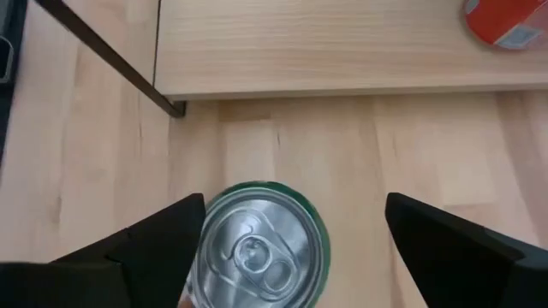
I need the distance between the fingertips and the red can. Answer: 20.2 cm.
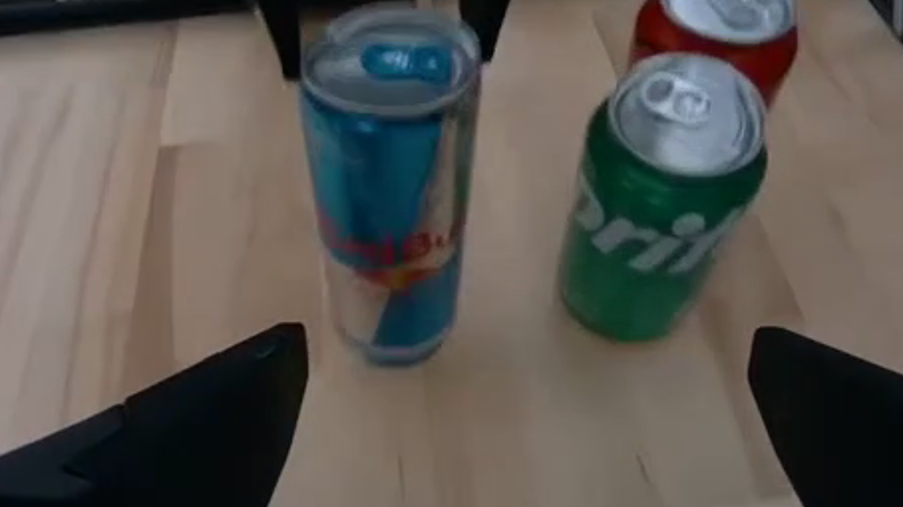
I need the distance between the fingertips and the green can at x=675, y=138. Answer: 12.8 cm.
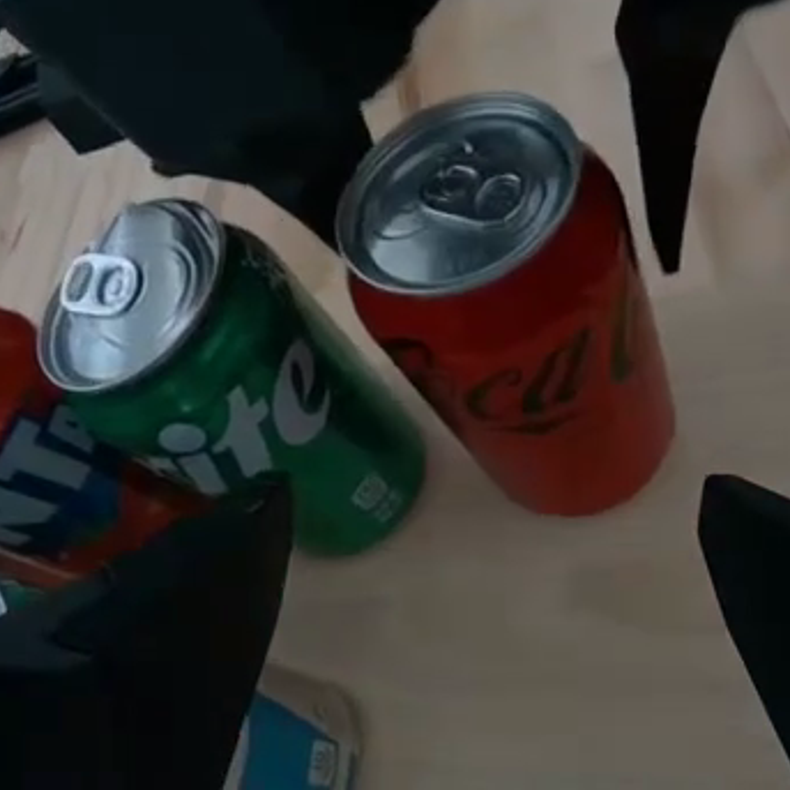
I need the distance between the fingertips and the red can at x=484, y=226. Answer: 6.9 cm.
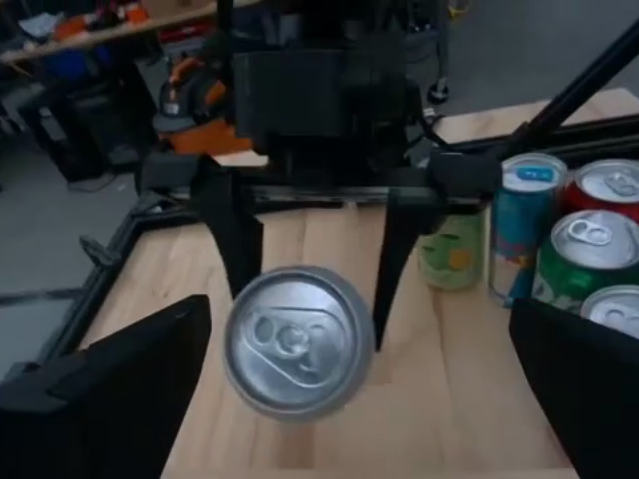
I need the distance between the fingertips and the red can at x=618, y=185. Answer: 28.7 cm.
